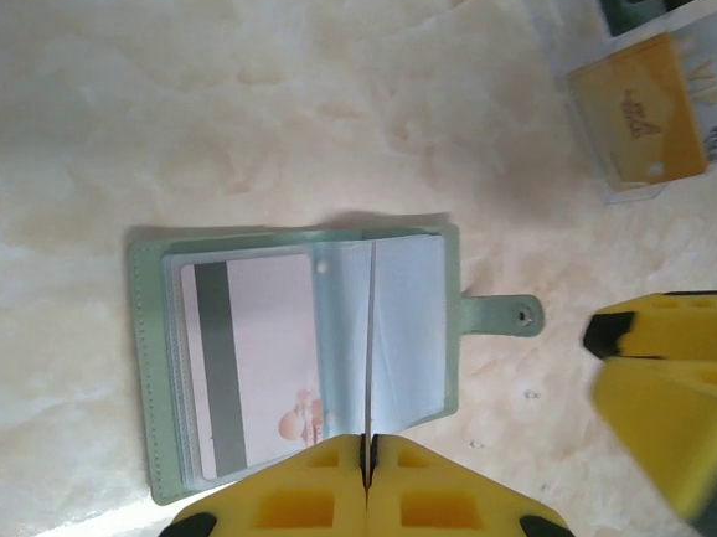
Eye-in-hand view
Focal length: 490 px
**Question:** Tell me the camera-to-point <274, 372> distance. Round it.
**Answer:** 21cm

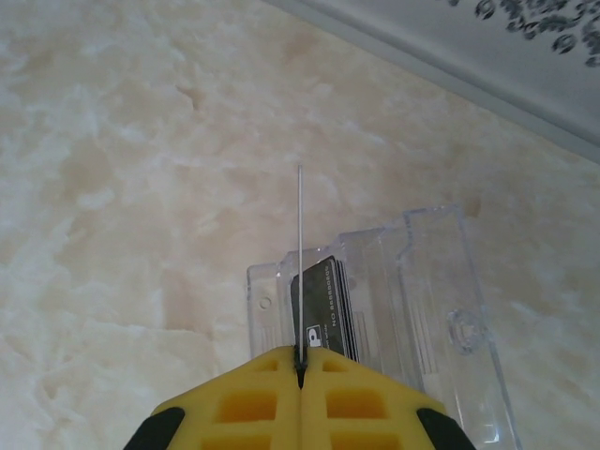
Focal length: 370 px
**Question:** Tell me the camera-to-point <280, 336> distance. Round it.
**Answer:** 23cm

